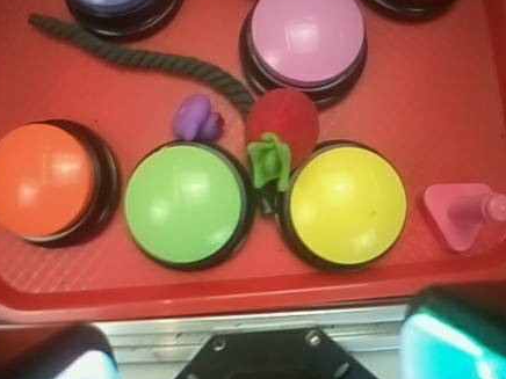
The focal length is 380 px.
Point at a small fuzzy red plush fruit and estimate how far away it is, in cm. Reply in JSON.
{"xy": [282, 111], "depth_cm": 21.5}
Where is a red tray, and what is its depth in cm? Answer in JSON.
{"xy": [442, 102], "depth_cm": 26.9}
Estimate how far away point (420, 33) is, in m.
0.27
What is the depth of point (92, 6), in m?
0.24
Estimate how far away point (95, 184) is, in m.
0.24
